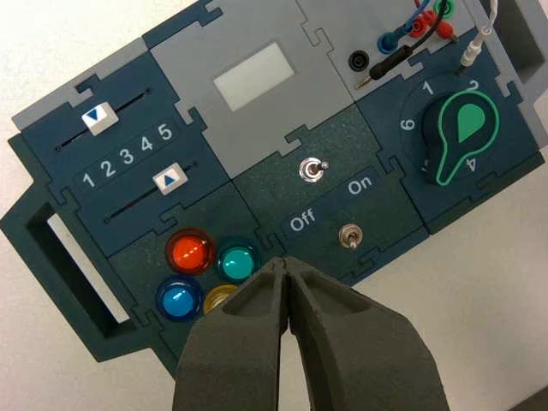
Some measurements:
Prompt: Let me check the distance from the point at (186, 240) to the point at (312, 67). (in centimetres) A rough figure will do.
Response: They're about 14 centimetres apart.

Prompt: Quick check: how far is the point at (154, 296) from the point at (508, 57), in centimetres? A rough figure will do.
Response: About 30 centimetres apart.

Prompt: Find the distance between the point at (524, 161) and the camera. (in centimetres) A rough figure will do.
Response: About 27 centimetres.

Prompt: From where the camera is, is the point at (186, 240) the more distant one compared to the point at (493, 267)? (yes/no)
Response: no

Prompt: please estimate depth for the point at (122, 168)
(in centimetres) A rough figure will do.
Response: 24 centimetres, roughly.

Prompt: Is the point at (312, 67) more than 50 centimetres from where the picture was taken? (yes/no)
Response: no

